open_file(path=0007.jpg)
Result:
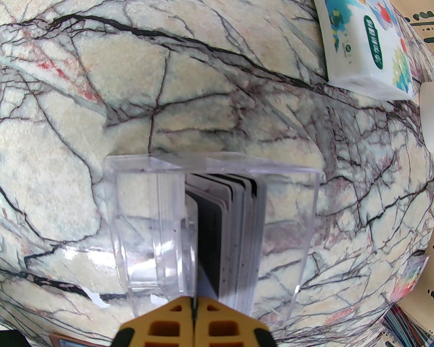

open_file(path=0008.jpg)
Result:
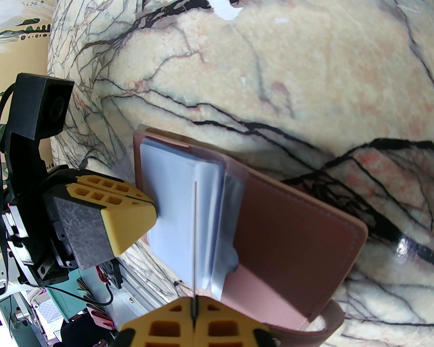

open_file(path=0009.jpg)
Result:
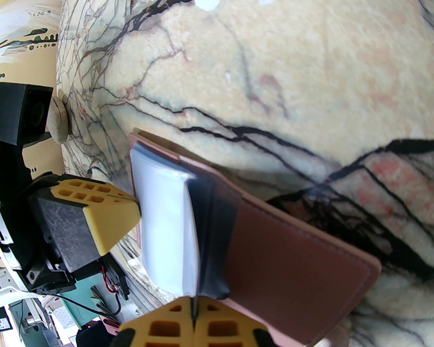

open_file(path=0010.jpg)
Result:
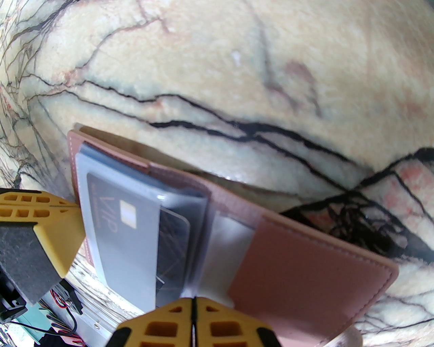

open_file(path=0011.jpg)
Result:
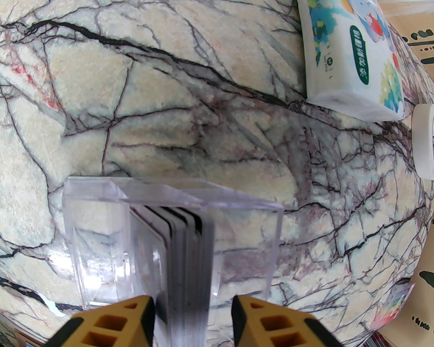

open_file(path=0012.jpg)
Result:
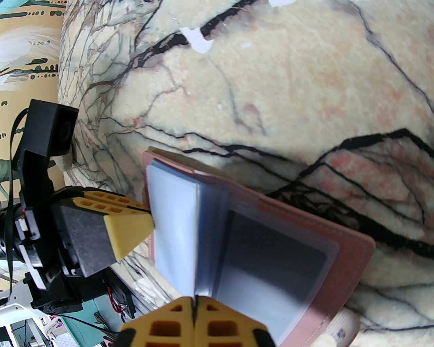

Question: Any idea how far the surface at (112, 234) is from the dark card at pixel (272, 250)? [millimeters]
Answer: around 103 millimeters

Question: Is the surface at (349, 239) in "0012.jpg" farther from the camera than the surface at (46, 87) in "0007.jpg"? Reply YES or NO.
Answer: NO

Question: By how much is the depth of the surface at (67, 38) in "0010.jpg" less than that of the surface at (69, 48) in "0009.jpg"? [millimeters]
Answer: 190 millimeters

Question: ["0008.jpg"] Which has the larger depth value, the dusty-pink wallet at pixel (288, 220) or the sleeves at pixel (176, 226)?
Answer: the sleeves

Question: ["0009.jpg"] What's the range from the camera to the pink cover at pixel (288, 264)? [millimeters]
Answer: around 72 millimeters

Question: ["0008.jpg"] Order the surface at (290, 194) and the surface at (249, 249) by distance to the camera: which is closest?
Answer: the surface at (290, 194)

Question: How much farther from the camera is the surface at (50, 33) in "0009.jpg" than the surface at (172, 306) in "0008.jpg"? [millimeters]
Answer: 331 millimeters

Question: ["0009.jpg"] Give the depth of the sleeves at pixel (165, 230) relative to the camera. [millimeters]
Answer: around 129 millimeters

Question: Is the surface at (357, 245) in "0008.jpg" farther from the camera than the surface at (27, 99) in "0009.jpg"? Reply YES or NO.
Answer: NO

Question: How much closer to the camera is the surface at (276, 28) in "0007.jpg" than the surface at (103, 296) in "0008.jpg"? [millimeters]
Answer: 348 millimeters

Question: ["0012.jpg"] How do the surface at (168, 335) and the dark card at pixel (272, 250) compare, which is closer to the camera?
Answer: the surface at (168, 335)

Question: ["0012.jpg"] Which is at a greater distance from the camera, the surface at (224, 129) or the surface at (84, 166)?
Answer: the surface at (84, 166)

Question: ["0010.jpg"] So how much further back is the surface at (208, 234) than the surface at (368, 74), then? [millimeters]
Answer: around 37 millimeters

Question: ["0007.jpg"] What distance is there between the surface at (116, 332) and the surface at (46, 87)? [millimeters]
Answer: around 231 millimeters

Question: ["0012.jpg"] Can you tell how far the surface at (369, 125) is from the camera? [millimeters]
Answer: around 63 millimeters

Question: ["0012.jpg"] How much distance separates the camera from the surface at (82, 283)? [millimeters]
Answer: around 314 millimeters

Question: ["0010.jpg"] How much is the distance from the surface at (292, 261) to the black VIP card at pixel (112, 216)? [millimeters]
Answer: around 75 millimeters

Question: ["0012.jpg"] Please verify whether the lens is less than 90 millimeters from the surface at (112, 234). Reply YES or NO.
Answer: NO

